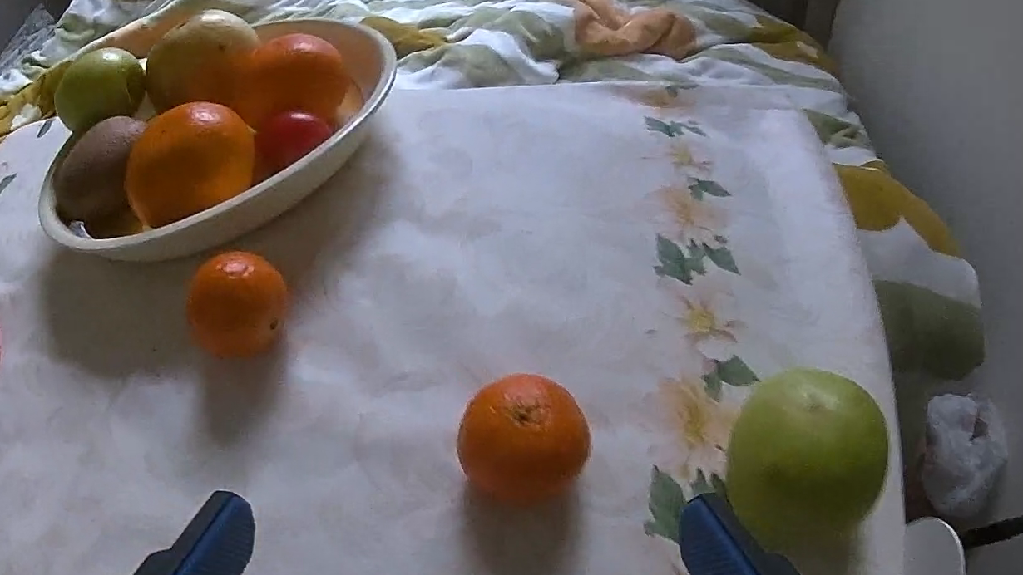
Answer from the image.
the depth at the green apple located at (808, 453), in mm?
106
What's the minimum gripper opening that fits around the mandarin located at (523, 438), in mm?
36
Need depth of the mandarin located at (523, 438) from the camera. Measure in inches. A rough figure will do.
5
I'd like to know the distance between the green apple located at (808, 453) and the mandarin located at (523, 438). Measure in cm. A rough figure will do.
7
